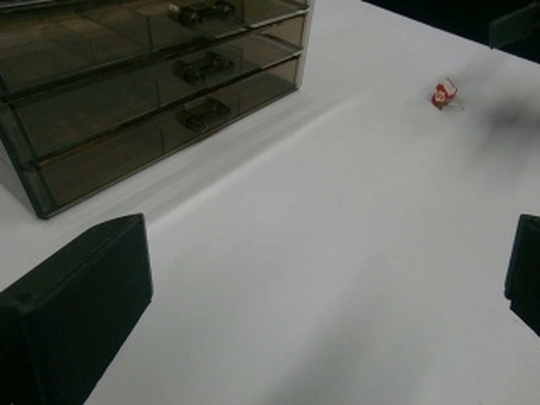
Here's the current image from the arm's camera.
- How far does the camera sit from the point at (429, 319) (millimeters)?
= 186
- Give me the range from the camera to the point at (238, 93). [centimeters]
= 27.7
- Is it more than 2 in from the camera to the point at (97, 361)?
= yes
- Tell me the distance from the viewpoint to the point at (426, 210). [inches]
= 9.6
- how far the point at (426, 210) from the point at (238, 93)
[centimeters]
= 16.0
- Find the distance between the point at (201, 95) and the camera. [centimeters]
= 24.9
